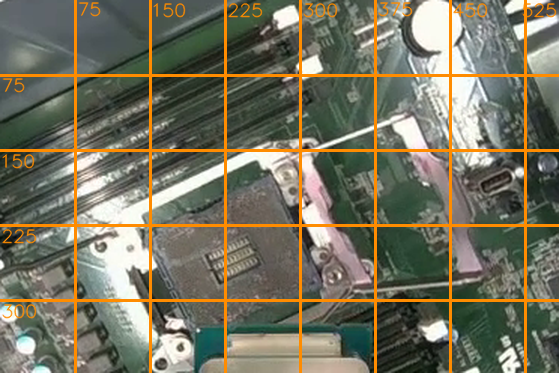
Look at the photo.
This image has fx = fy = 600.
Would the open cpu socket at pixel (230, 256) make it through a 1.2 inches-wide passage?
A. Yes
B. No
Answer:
B.
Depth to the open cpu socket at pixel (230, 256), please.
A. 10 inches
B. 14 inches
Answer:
A.
